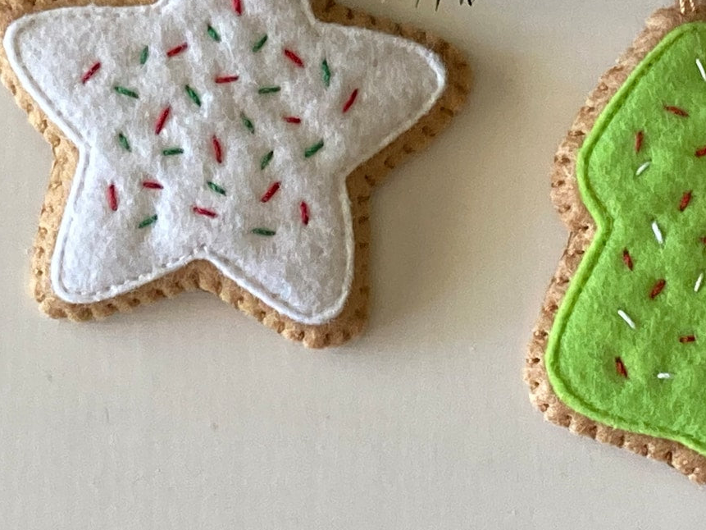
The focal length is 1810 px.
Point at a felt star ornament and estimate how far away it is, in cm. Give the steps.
Position in the image: (217, 124)
Endpoints: (34, 121), (452, 112)
Apparent size = sqrt((452 - 34)^2 + (121 - 112)^2) = 418 px
True size: about 7.8 cm
Distance from the camera = focal length * true size / apparent size = 1810 * 7.8 / 418 = 33.8 cm
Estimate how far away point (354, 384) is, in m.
0.343
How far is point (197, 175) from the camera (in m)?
0.334
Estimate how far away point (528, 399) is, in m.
0.344
